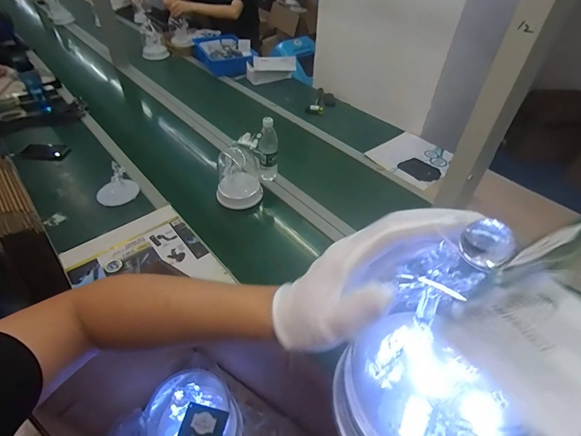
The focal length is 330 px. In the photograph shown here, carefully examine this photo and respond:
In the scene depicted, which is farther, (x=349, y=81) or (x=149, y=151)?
(x=349, y=81)

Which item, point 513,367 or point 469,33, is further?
point 469,33

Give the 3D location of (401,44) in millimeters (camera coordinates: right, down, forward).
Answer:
(559, -875, 1665)

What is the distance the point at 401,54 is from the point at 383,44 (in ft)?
0.390

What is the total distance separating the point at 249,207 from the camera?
110.8 centimetres

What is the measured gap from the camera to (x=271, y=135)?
1.092m

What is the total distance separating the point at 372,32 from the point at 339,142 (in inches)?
24.80

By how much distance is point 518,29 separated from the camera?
1.429ft

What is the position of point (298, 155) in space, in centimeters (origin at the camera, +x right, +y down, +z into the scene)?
(4.7, -37.1, 195.0)

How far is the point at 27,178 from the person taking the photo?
1244mm

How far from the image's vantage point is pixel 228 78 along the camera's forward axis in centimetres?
177.0

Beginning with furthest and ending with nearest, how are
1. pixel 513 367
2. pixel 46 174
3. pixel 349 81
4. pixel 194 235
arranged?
pixel 349 81 → pixel 46 174 → pixel 194 235 → pixel 513 367

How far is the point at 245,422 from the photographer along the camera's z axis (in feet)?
2.022

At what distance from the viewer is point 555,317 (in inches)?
6.24

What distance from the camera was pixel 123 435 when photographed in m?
0.518

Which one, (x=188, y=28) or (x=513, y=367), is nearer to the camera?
(x=513, y=367)

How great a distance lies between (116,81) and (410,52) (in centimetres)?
194.3

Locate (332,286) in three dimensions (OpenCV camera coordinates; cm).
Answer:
(2.8, 4.6, 21.9)

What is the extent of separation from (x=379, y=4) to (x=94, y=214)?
58.03 inches

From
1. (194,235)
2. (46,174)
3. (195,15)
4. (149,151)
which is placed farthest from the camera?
(195,15)

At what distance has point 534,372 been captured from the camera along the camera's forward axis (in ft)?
0.468

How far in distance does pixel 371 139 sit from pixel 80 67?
1979mm

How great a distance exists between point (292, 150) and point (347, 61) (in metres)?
0.548
